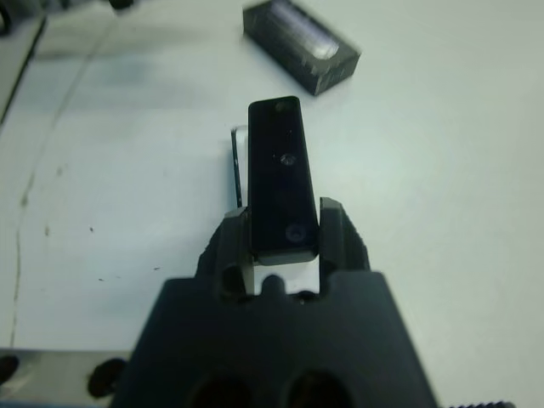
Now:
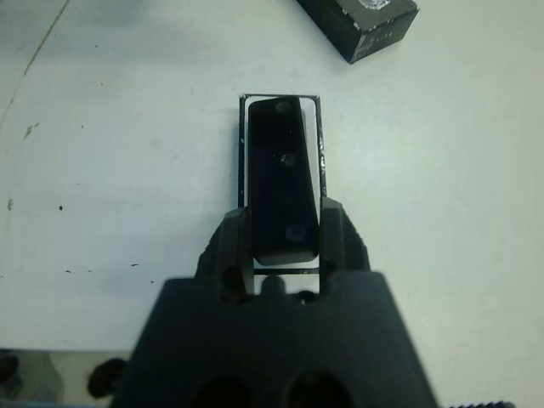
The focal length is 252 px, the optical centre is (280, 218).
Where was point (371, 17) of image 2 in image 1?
[324, 64]
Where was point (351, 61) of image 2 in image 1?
[315, 94]
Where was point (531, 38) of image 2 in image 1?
[463, 59]
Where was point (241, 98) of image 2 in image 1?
[232, 130]
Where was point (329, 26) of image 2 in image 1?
[294, 71]
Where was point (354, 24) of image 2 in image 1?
[311, 72]
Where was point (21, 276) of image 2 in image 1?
[58, 288]
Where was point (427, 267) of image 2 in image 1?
[394, 249]
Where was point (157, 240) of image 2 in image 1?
[171, 248]
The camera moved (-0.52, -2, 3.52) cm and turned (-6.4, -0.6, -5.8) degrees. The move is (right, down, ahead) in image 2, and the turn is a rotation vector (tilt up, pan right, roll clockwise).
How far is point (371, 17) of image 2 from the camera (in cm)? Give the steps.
Match in image 1: (324, 64)
Lens distortion: small
Corrected for the turn = (324, 64) rotated by (6.4, 0.6, 5.8) degrees = (348, 28)
Disparity in x = 348 - 371 = -23 px
Pixels from centre = 348 - 280 = 68 px
Depth = (focal length * move right - pixels from centre * move ahead) / disparity = (252 * (-0.52) - 68 * 3.52) / (-23) = (-131.04 - 239.36) / (-23) = -370.4 / (-23) = 16.1 cm
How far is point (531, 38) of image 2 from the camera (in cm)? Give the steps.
Match in image 1: (463, 59)
Lens distortion: too large to triangulate
Depth by eye ≈ 20.9 cm
